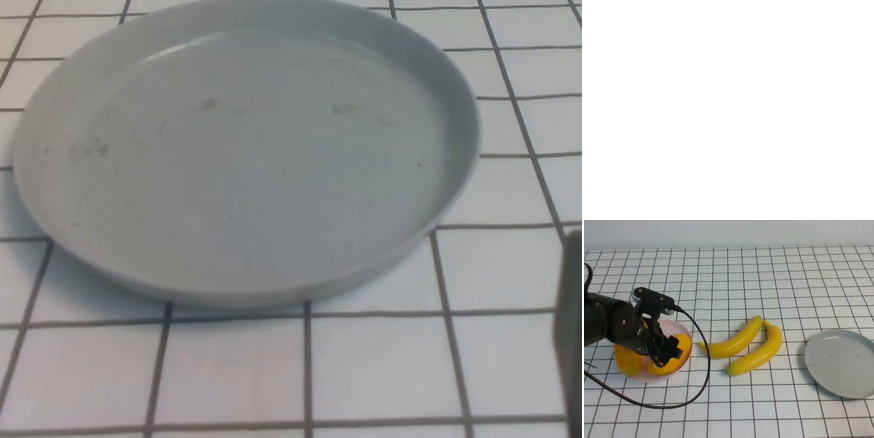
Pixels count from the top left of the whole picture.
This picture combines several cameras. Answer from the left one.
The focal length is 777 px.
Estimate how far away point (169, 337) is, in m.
0.27
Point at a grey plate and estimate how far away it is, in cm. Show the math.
Position in the image: (240, 144)
Endpoints: (17, 187), (478, 116)
Size in the image = sqrt((478 - 17)^2 + (187 - 116)^2) = 466 px
Actual size ≈ 18.8 cm
Distance from the camera = focal length * actual size / size in the image = 777 * 18.8 / 466 = 31.3 cm
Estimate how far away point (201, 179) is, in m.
0.33
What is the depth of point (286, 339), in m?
0.27
